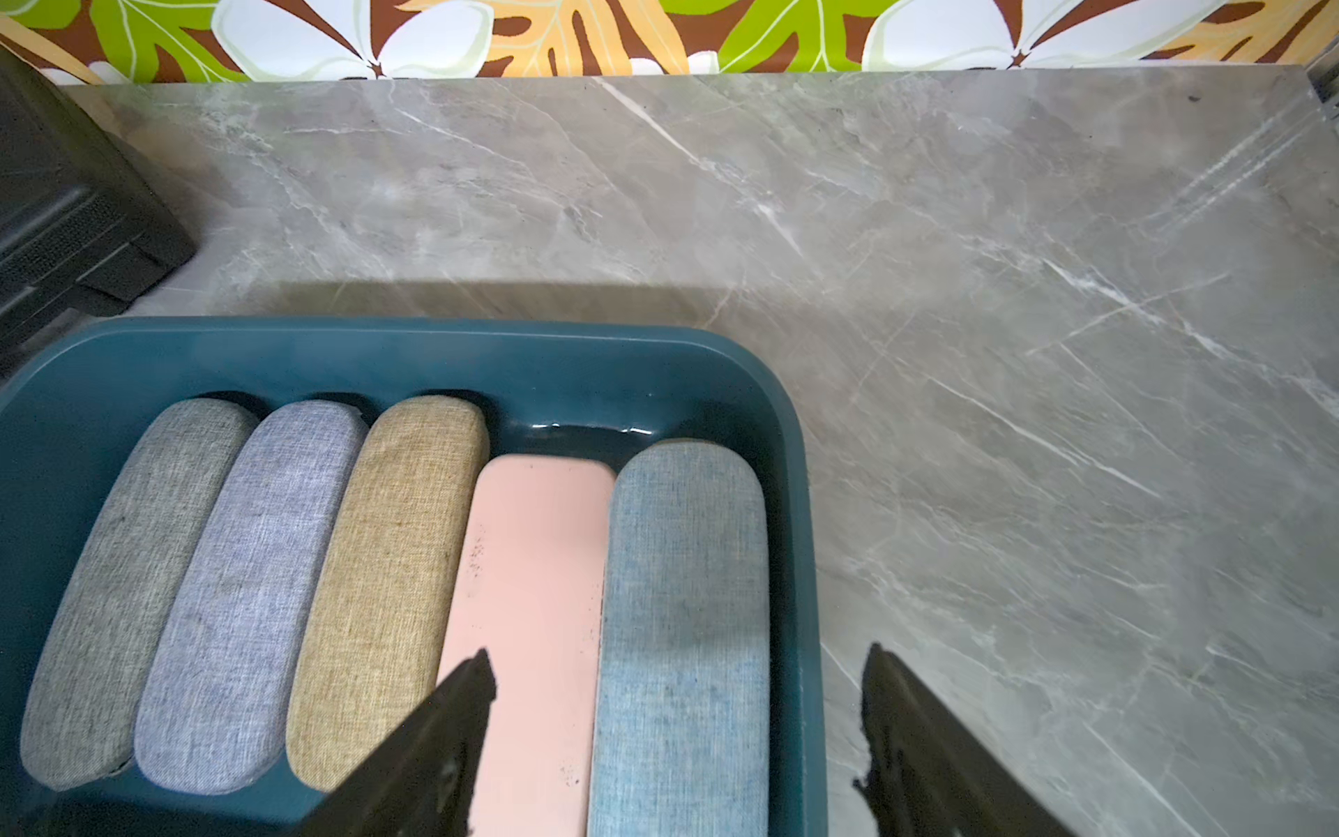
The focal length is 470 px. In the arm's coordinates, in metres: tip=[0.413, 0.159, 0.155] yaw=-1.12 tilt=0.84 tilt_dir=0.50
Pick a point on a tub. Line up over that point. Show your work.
Tub: pixel (407, 336)
Going straight down, the gripper lands at: (679, 659)
Error right in the image ≈ -0.120 m
Error up in the image ≈ 0.119 m
Image right, in the arm's axes = (cos(yaw), sin(yaw)) = (cos(-1.12), sin(-1.12)) = (0.436, -0.900)
Image up, in the arm's axes = (-sin(yaw), cos(yaw)) = (0.900, 0.436)
Move = error right × image right + error up × image up = -0.120 × (0.436, -0.900) + 0.119 × (0.900, 0.436) = (0.055, 0.160) m
Target = tip + move = (0.413, 0.159) + (0.055, 0.160) = (0.468, 0.319) m
Length of the move = √(0.055² + 0.160²) = 0.169 m
Lined up before the move (within 0.02 m)? 0.169 ≥ 0.02, so no
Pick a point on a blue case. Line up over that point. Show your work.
Blue case: pixel (686, 572)
Going straight down, the gripper lands at: (679, 659)
Error right in the image ≈ 0.003 m
Error up in the image ≈ 0.026 m
Image right, in the arm's axes = (cos(yaw), sin(yaw)) = (cos(-1.12), sin(-1.12)) = (0.436, -0.900)
Image up, in the arm's axes = (-sin(yaw), cos(yaw)) = (0.900, 0.436)
Move = error right × image right + error up × image up = 0.003 × (0.436, -0.900) + 0.026 × (0.900, 0.436) = (0.025, 0.009) m
Target = tip + move = (0.413, 0.159) + (0.025, 0.009) = (0.438, 0.168) m
Length of the move = √(0.025² + 0.009²) = 0.027 m
Lined up before the move (within 0.02 m)? 0.027 ≥ 0.02, so no
